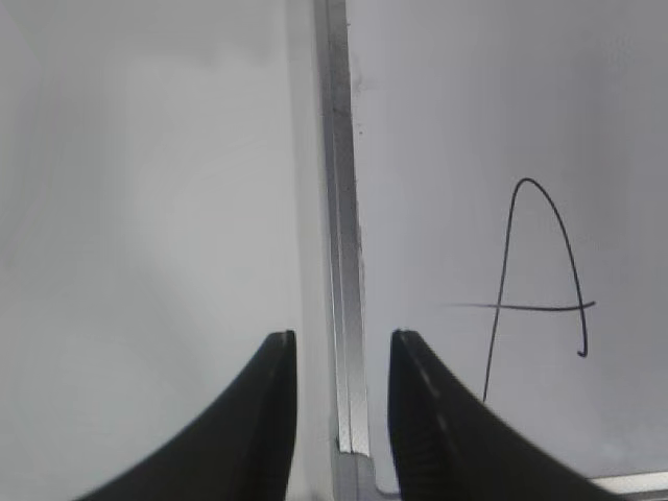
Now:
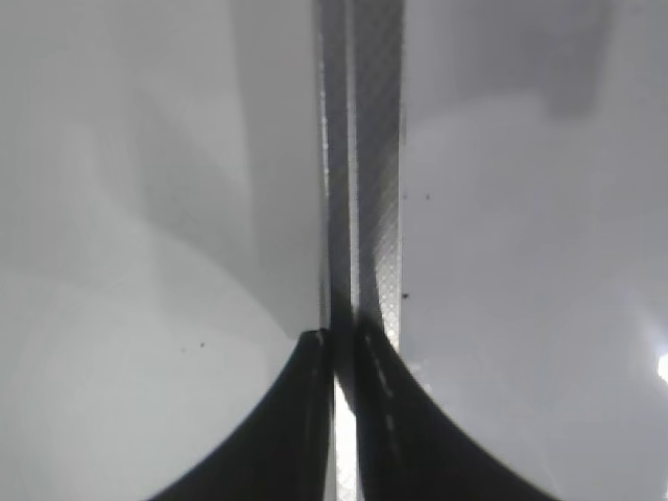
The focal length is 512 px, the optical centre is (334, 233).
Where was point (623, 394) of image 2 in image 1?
[444, 79]
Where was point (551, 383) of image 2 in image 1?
[410, 70]
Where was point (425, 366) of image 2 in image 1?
[353, 57]
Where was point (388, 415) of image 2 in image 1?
on the gripper
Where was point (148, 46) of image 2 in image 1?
out of view
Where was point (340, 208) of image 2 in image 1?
out of view
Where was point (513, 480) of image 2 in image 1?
on the gripper
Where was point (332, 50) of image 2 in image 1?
out of view
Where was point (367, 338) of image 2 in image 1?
on the gripper
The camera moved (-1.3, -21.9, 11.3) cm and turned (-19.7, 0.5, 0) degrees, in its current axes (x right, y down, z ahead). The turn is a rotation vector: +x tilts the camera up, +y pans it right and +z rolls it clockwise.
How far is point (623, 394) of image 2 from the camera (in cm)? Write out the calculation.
In image 1: (444, 79)
Lens distortion: small
Corrected for the turn = (444, 79) rotated by (19.7, -0.5, 0) degrees = (460, -144)
Parallax in y = -144 − 394 = -538 px
Pixels from centre = -144 − 233 = -377 px
Depth = (focal length × move down − pixels from centre × move ahead) / parallax = (512 × (-21.9) − (-377) × 11.3) / (-538) = (-11212.8 − (-4260.1)) / (-538) = -6952.7 / (-538) = 12.9 cm
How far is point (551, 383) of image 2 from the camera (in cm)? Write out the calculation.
In image 1: (410, 70)
Lens distortion: small
Corrected for the turn = (410, 70) rotated by (19.7, -0.5, 0) degrees = (420, -157)
Parallax in y = -157 − 383 = -540 px
Pixels from centre = -157 − 233 = -390 px
Depth = (focal length × move down − pixels from centre × move ahead) / parallax = (512 × (-21.9) − (-390) × 11.3) / (-540) = (-11212.8 − (-4407)) / (-540) = -6805.8 / (-540) = 12.6 cm
